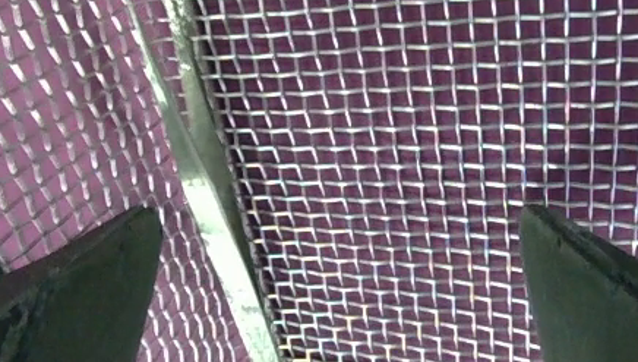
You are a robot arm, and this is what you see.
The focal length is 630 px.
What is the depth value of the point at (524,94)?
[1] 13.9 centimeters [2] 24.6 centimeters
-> 1
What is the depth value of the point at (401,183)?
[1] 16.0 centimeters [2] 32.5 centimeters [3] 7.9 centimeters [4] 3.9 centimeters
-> 1
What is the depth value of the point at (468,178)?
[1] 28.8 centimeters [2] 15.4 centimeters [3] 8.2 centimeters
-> 2
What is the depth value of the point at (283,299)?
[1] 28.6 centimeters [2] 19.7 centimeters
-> 2
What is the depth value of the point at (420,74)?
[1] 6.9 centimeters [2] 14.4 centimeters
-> 2
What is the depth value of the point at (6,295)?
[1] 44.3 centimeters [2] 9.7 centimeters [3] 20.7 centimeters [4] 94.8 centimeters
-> 2
